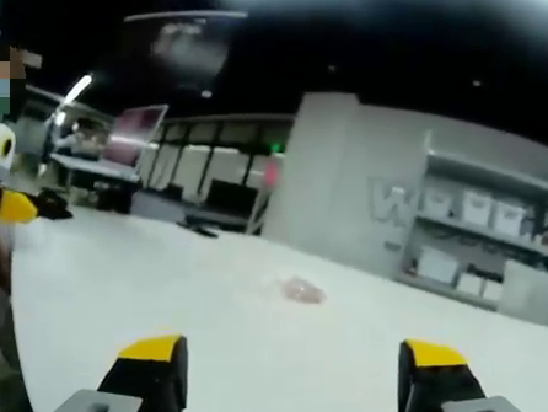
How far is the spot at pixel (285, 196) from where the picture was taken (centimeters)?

around 323.3 cm

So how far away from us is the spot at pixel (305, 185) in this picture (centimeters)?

around 313.7 cm

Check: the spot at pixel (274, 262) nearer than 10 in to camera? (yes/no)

no

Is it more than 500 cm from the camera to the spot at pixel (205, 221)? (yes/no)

no

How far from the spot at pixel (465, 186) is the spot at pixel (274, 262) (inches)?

around 98.3 in

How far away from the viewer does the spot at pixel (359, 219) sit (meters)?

around 2.826 m

